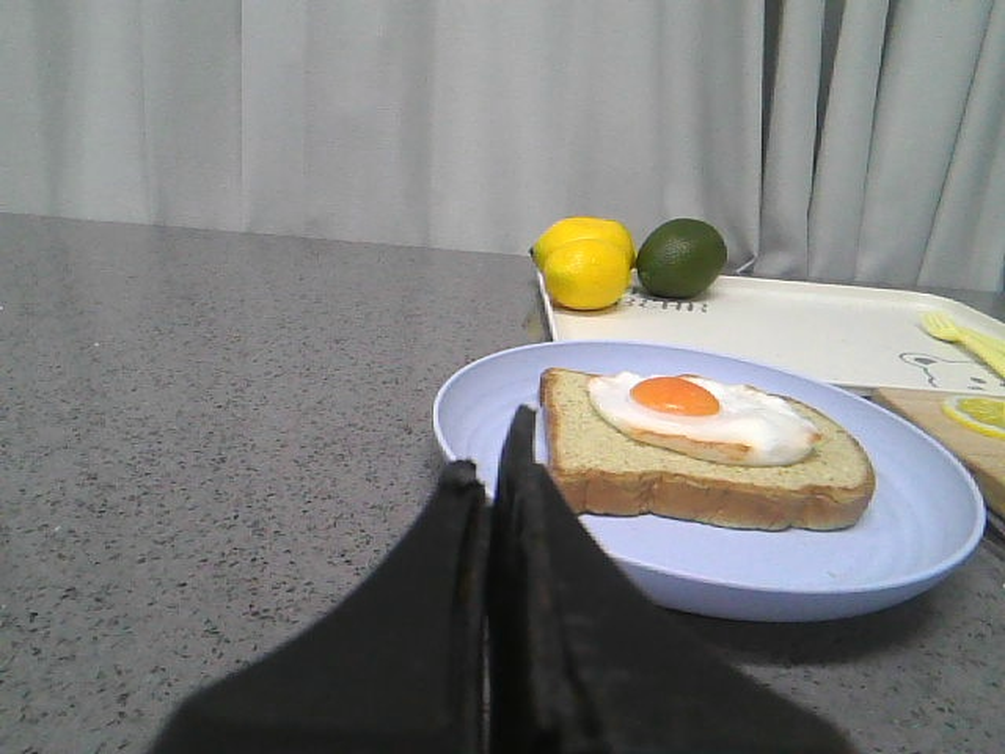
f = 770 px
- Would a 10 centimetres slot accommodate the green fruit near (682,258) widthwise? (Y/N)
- Y.
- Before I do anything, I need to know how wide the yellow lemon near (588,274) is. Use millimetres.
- Approx. 68 millimetres.
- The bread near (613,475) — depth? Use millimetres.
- Approx. 306 millimetres.
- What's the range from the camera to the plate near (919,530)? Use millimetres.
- Approx. 313 millimetres.
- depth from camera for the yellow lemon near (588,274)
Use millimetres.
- Approx. 575 millimetres.
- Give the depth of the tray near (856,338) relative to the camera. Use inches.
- Approx. 23.3 inches.
